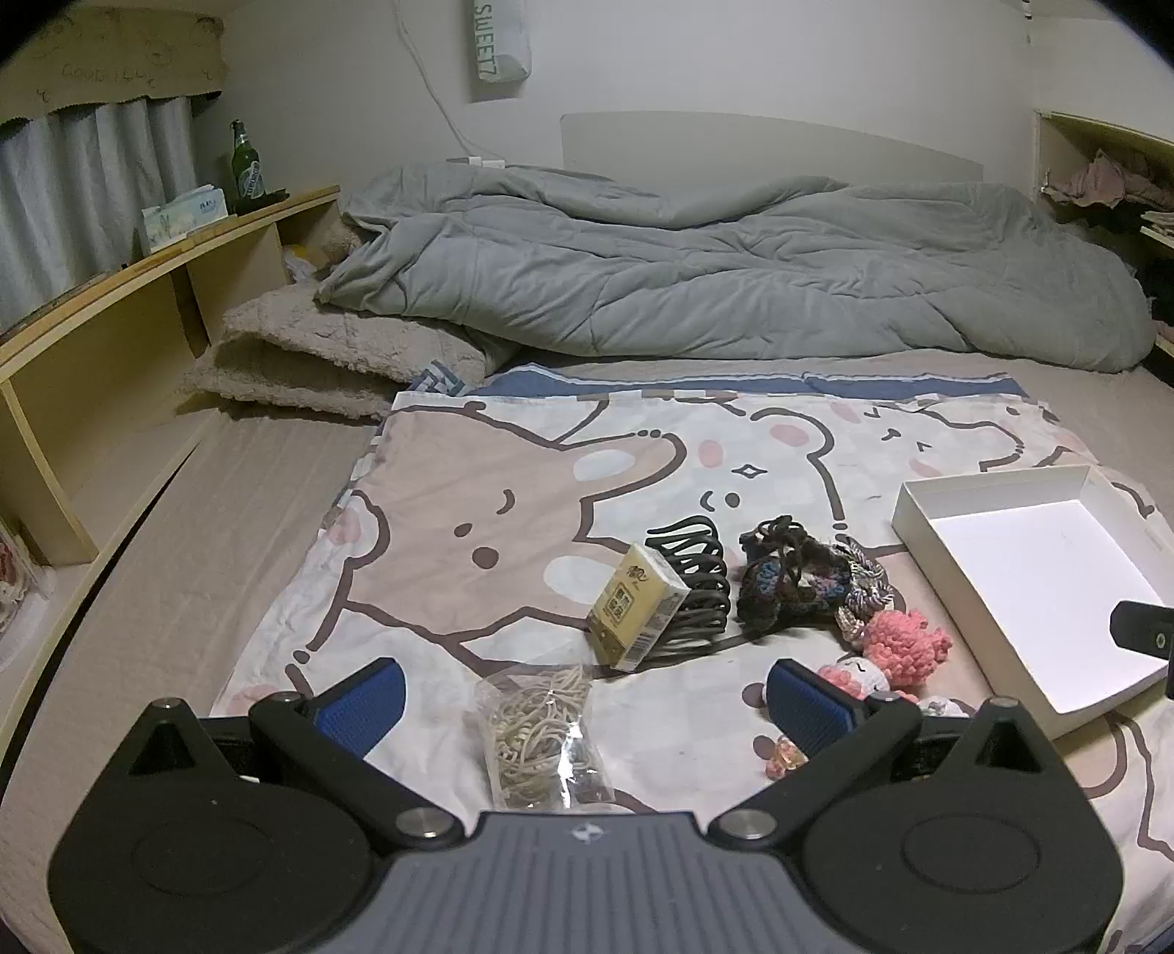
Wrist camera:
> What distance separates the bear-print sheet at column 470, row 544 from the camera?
About 50.3 centimeters.
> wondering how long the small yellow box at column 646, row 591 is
About 8.4 centimeters.
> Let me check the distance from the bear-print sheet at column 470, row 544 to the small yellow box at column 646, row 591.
About 20.4 centimeters.
